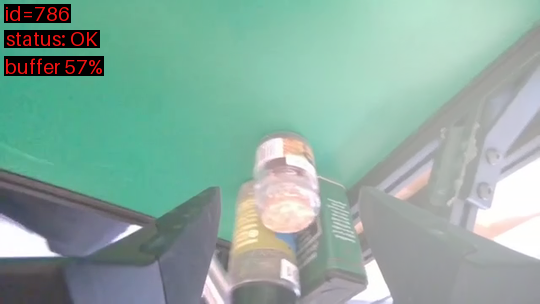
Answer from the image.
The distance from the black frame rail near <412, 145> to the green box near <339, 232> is 7.9 centimeters.
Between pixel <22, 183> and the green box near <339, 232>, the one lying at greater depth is pixel <22, 183>.
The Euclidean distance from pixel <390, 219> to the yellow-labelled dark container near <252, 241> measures 10.3 centimeters.
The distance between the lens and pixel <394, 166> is 19.9 centimeters.
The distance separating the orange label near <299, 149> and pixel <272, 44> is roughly 6.6 centimeters.
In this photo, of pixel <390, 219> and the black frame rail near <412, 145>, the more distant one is the black frame rail near <412, 145>.
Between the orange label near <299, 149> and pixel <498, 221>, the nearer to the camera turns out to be the orange label near <299, 149>.
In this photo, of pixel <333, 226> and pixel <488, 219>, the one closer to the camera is pixel <333, 226>.
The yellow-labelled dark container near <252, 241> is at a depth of 17.2 centimeters.
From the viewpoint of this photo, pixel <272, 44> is 15.4 centimeters away.
